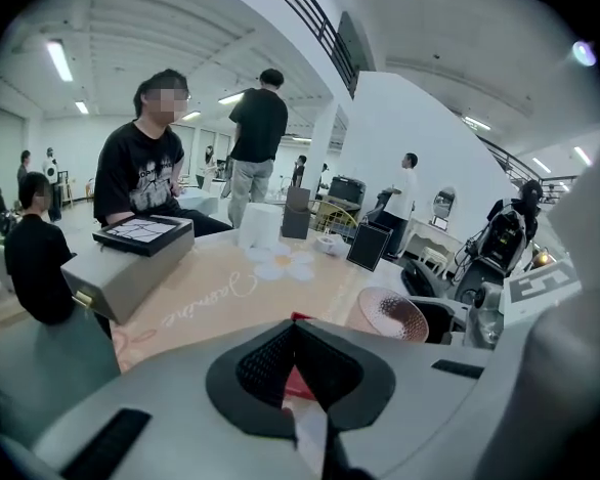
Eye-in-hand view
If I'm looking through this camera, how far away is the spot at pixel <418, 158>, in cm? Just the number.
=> 229.8
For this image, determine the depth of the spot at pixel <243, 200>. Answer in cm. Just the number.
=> 129.7
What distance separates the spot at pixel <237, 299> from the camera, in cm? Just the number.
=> 22.2
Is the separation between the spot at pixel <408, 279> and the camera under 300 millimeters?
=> No.
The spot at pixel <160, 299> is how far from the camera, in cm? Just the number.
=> 17.2
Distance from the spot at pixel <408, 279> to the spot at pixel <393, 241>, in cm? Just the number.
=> 226.5
